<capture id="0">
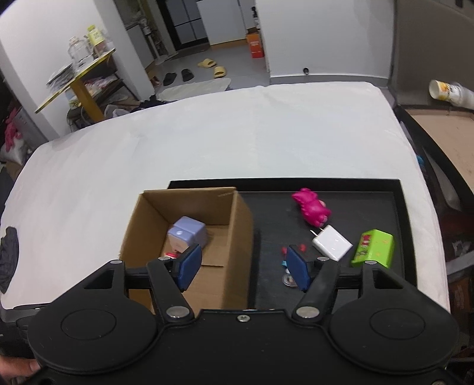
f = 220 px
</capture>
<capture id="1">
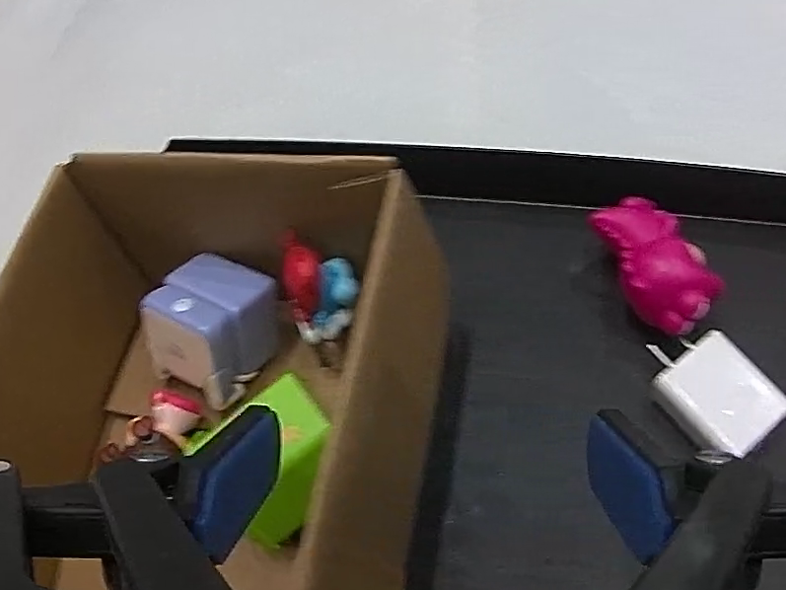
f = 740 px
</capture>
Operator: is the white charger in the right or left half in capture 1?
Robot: right
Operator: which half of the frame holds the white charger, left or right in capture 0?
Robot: right
